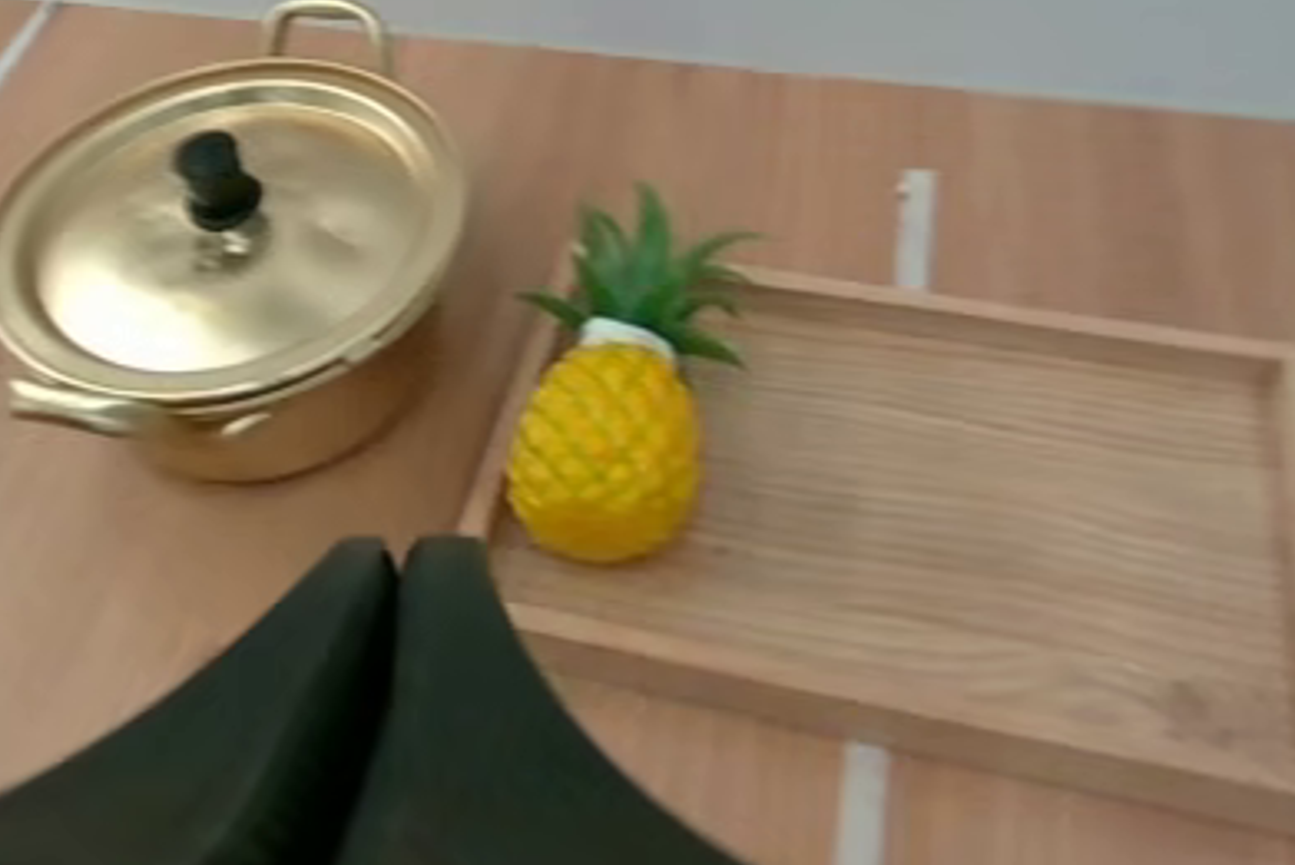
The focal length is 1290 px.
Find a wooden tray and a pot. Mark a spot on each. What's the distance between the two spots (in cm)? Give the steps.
Wooden tray: pixel (1028, 545), depth ≈ 41.2 cm
Pot: pixel (213, 266), depth ≈ 43.8 cm
Offset in the image plane ≈ 28.3 cm
Depth offset = 43.8 − 41.2 = 2.6 cm
Total distance = √(offset in the image plane² + depth offset²) = √(28.3² + 2.6²) = 28.4 cm
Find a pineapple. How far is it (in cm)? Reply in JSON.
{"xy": [611, 432], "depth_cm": 38.6}
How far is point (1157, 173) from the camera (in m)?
0.545
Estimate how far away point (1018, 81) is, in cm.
55.3
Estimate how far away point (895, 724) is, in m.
0.371
